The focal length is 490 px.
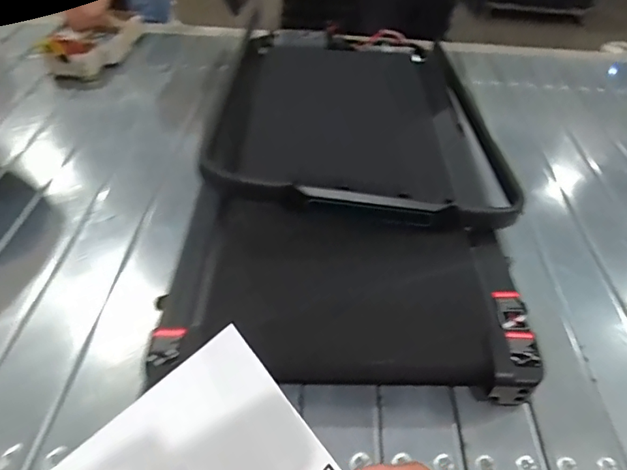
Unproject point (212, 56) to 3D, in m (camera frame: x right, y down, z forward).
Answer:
(-0.290, -0.520, 1.455)

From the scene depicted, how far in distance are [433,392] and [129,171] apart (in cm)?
74.2

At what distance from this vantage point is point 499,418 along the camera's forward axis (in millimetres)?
617

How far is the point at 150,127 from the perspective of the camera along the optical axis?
1205 mm

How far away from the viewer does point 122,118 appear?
122.7cm

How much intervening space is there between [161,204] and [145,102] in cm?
46.3

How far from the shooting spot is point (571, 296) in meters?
0.785

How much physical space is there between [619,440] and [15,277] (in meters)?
0.912

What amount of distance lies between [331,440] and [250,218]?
0.321 m

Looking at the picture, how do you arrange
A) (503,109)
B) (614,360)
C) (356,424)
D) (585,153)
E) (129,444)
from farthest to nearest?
(503,109) > (585,153) > (614,360) > (356,424) > (129,444)

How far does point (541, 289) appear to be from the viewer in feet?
2.615

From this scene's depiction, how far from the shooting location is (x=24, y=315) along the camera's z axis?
2.520 ft

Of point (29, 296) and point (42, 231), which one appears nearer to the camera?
point (29, 296)

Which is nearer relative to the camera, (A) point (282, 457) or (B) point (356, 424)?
(A) point (282, 457)

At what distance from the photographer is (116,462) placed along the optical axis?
242 mm

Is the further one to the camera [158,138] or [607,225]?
[158,138]

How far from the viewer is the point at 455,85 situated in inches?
50.33

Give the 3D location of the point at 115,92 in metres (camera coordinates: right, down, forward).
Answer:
(-0.508, -0.367, 1.314)

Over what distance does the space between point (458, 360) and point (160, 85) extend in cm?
110.0

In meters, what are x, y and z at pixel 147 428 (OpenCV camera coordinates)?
(-0.083, 0.098, 0.256)

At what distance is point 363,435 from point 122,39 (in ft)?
4.169

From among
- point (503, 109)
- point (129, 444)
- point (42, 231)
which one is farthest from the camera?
point (503, 109)

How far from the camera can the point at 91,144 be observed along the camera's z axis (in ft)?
3.719
